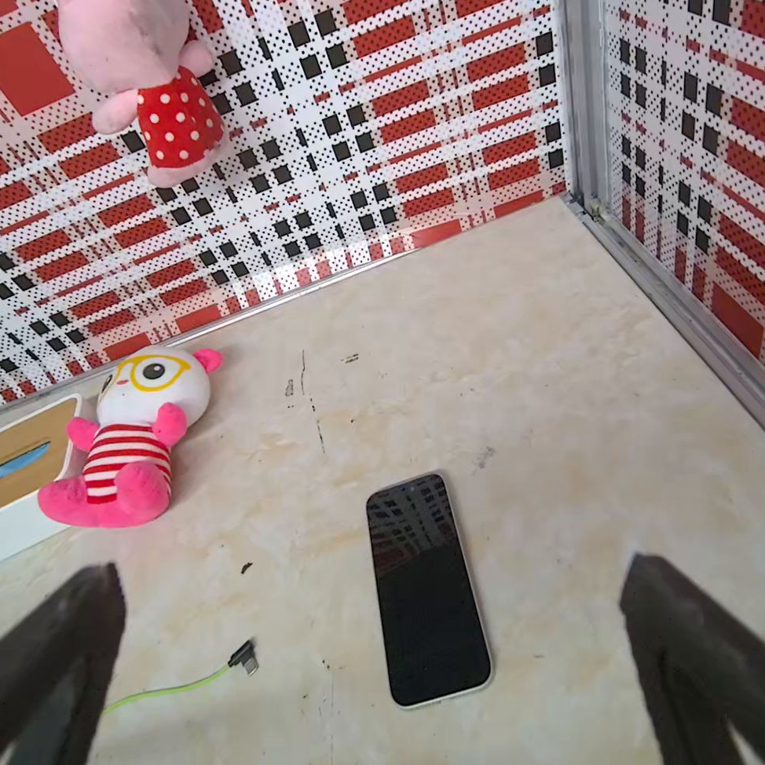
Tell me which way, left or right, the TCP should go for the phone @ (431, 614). The phone @ (431, 614) lies to the gripper's right.
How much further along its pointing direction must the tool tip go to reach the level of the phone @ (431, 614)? Only counting the approach direction, the phone @ (431, 614) is forward of the fingertip plane by 7.2 in.
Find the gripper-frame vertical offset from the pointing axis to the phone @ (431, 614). The up/down offset of the phone @ (431, 614) from the tool axis, in the gripper frame, is 10.3 in down.
